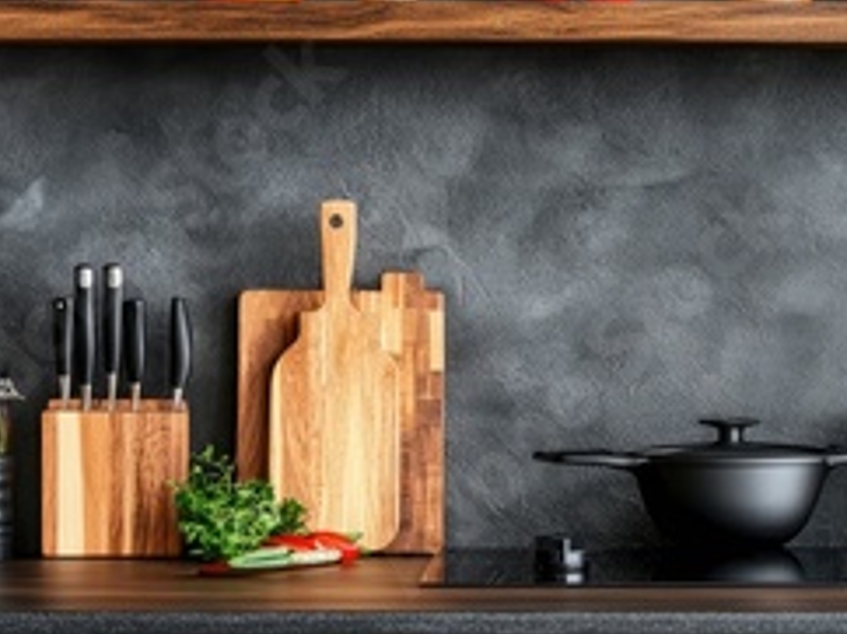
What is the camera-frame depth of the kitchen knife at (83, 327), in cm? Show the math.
Edges: (84, 263), (86, 408)
Real span across the view ≈ 21.0 cm
Apparent span = √((86 − 84)² + (408 − 263)²) = 145 px
Focal length ≈ 2610 px
Depth = focal length × real span ÷ apparent span = 2610 × 21.0 ÷ 145 = 378.0 cm
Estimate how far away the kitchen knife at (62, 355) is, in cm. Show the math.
Edges: (62, 297), (65, 400)
Real span across the view ≈ 14.8 cm
Apparent span = √((65 − 62)² + (400 − 297)²) = 103 px
Depth = focal length × real span ÷ apparent span = 2610 × 14.8 ÷ 103 = 375.0 cm
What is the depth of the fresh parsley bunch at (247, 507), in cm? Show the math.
Edges: (174, 510), (304, 510)
Real span across the view ≈ 17.8 cm
Apparent span = 304 − 174 = 130 px
Depth = focal length × real span ÷ apparent span = 2610 × 17.8 ÷ 130 = 357.4 cm
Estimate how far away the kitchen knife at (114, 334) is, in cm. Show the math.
Edges: (113, 263), (112, 404)
Real span across the view ≈ 20.5 cm
Apparent span = √((113 − 112)² + (404 − 263)²) = 141 px
Depth = focal length × real span ÷ apparent span = 2610 × 20.5 ÷ 141 = 379.5 cm
